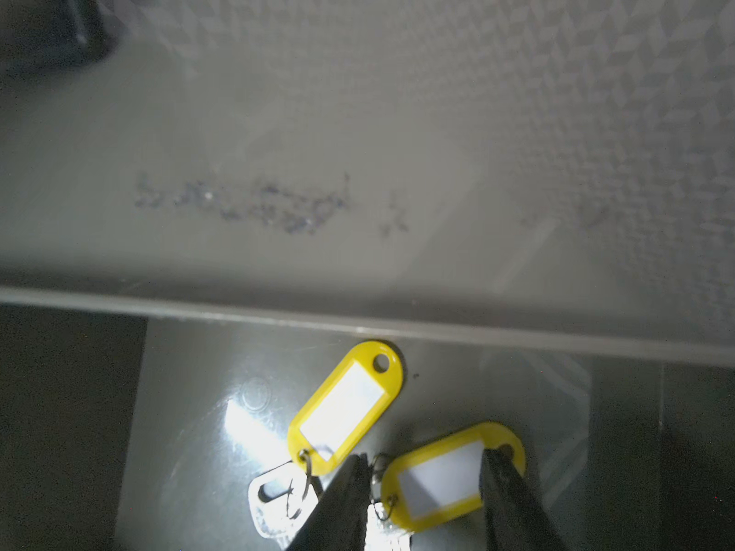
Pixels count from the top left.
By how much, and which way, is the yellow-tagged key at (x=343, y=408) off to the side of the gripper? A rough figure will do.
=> left: 2 cm
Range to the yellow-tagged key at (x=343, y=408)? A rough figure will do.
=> approx. 11 cm
